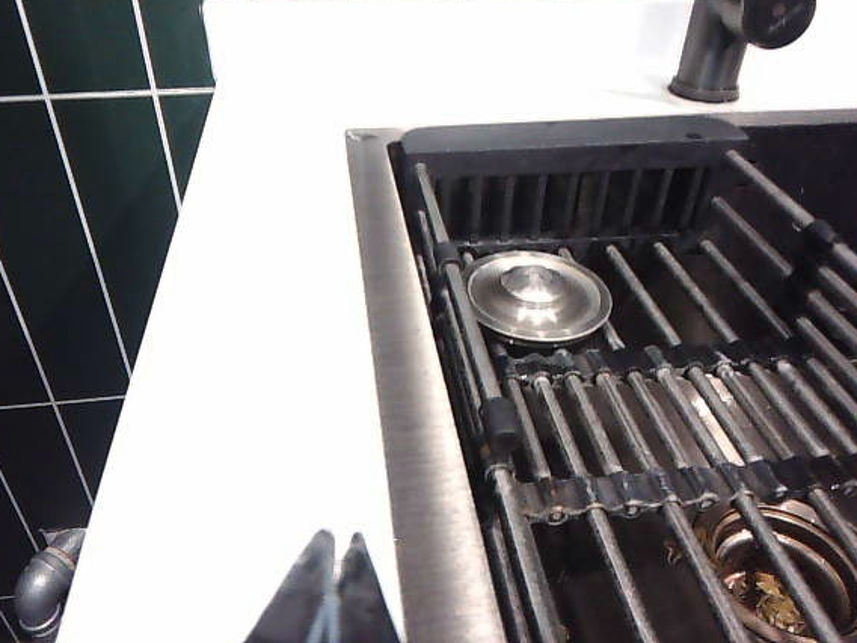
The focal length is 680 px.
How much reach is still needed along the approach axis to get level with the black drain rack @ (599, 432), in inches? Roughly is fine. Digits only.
7
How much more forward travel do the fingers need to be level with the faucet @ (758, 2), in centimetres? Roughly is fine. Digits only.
36
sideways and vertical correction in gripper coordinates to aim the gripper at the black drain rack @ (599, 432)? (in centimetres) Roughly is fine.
10 to the right, 13 down
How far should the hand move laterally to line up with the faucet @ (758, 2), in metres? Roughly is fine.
0.21 to the right
